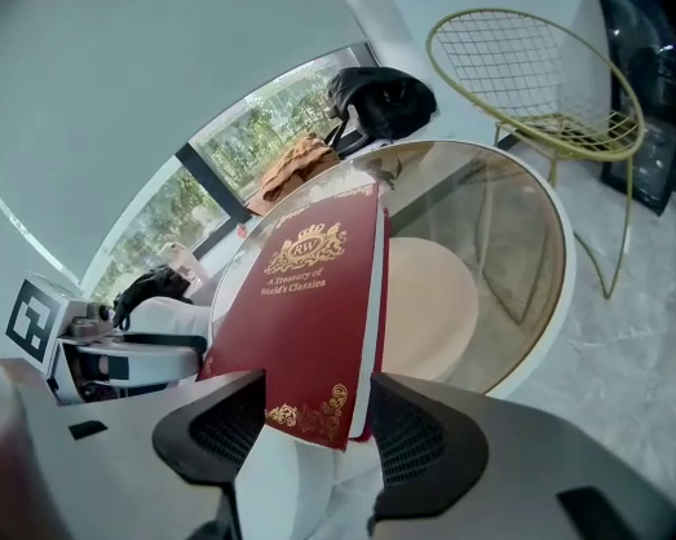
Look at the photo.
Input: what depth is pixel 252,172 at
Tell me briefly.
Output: 32.1 in from the camera.
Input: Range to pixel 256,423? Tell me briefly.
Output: It's roughly 2.9 in from the lens.
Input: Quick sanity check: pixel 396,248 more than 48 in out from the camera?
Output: No.
